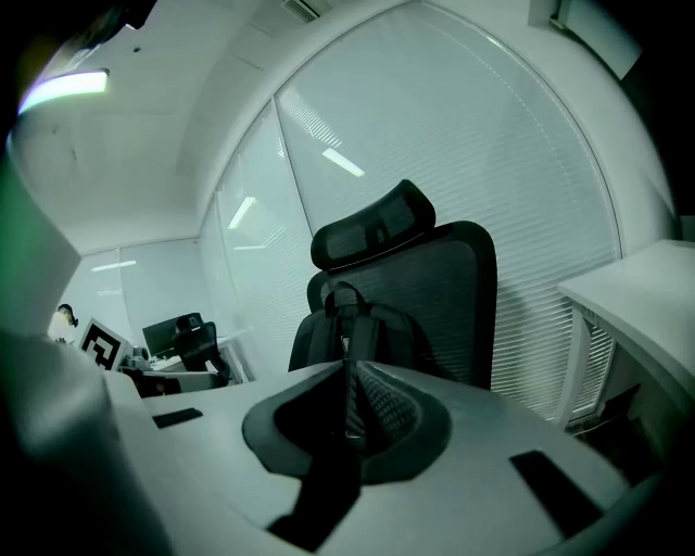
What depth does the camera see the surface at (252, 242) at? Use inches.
43 in

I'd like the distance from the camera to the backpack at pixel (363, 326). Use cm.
33 cm

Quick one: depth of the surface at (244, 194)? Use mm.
1074 mm

